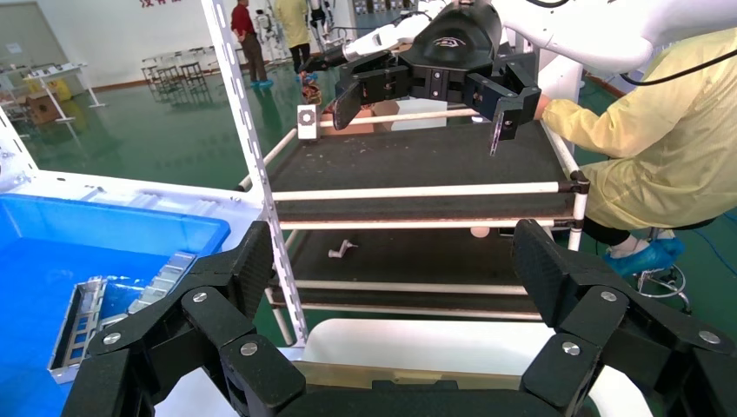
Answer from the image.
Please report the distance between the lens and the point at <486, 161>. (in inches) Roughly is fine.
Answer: 52 in
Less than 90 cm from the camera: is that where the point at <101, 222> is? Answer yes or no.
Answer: Yes
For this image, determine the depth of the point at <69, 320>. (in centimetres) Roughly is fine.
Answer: 43 cm
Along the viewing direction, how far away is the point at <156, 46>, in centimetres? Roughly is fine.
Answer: 549 cm
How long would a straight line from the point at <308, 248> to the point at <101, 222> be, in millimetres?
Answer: 1184 mm
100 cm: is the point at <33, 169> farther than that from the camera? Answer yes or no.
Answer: No
